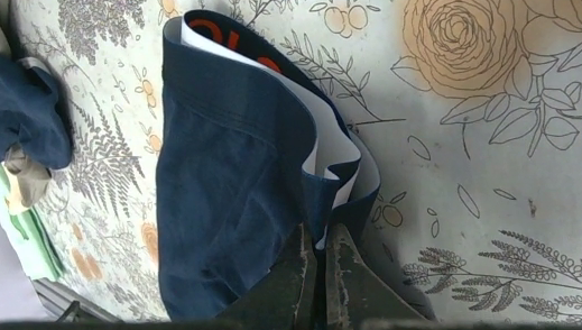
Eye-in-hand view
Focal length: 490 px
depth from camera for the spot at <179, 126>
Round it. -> 24 centimetres
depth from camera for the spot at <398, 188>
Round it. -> 18 centimetres
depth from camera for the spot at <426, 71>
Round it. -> 15 centimetres
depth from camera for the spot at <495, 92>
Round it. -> 14 centimetres
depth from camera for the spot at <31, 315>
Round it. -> 79 centimetres
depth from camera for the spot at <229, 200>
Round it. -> 23 centimetres
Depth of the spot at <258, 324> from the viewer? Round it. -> 7 centimetres
